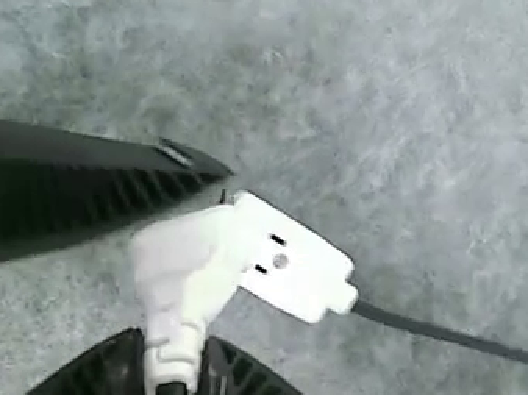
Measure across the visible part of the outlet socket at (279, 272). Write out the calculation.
Actual size: about 3.0 cm
Edge pixels: (262, 299), (307, 228)
Size in pixels = sqrt((307 - 262)^2 + (299 - 228)^2) = 84 px
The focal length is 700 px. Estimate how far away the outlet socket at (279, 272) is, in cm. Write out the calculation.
Distance from the camera = focal length * actual size / size in pixels = 700 * 3.0 / 84 = 25.0 cm
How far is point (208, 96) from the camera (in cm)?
25.6
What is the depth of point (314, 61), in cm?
26.0
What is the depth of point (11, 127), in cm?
12.6
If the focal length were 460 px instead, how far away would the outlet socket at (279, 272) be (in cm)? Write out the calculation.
Distance from the camera = focal length * actual size / size in pixels = 460 * 3.0 / 84 = 16.4 cm
